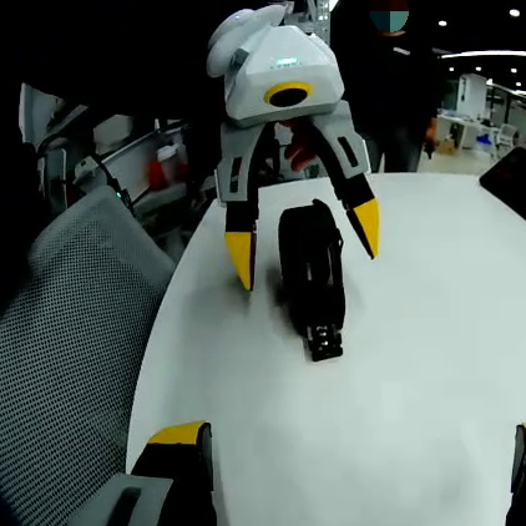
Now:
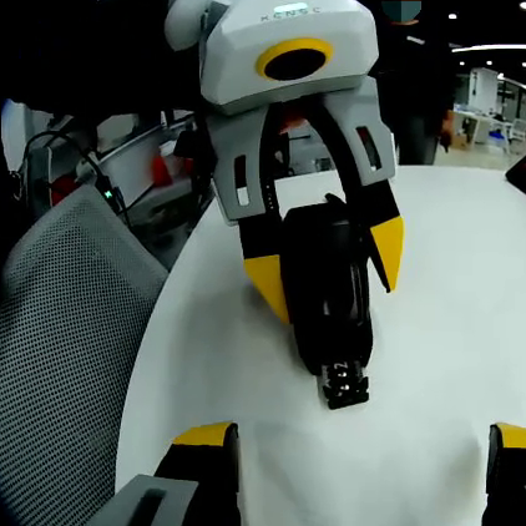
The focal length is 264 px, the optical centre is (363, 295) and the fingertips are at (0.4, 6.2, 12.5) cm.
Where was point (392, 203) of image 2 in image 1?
[368, 190]
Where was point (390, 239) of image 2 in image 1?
[369, 216]
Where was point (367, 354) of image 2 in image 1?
[342, 322]
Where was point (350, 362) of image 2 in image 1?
[328, 325]
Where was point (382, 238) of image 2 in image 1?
[362, 215]
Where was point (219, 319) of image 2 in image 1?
[222, 305]
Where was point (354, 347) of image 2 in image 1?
[330, 310]
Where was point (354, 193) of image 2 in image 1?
[340, 184]
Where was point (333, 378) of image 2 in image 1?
[315, 336]
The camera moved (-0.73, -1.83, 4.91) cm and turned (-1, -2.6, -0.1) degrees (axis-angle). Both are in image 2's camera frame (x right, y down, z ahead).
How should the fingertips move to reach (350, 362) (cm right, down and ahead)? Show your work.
In image 1: (328, 325)
Lens distortion: small
Without the rotation = (328, 325) rotated by (1, 2.6, 0.1) degrees = (340, 320)
Disparity in y = 320 - 362 = -42 px
Pixels from centre = 320 - 295 = 25 px
Depth = (focal length * move down - pixels from centre * move ahead) / disparity = (264 * (-1.83) - 25 * 4.91) / (-42) = (-483.12 - 122.75) / (-42) = -605.87 / (-42) = 14.4 cm
Right of the camera = (x - centre x) * depth / focal length = (350 - 363) * 14.4 / 264 = -0.7 cm
Down from the camera = (y - centre y) * depth / focal length = (362 - 295) * 14.4 / 264 = 3.7 cm
Offset = (right, down, depth) - fingertips = (-0.7, 3.7, 14.4) - (0.4, 6.2, 12.5) = (-1.1, -2.5, 1.9) cm
Is that point where the fingertips would close? no
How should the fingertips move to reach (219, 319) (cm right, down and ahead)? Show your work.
In image 1: (222, 305)
Lens distortion: too large to triangulate
Estimated depth ~ 18.3 cm
Right of the camera ~ -11.1 cm
Down from the camera ~ 1.9 cm
Offset = (right, down, depth) - fingertips = (-11.1, 1.9, 18.3) - (0.4, 6.2, 12.5) = (-11.5, -4.3, 5.8) cm
Is that point where the fingertips would close? no
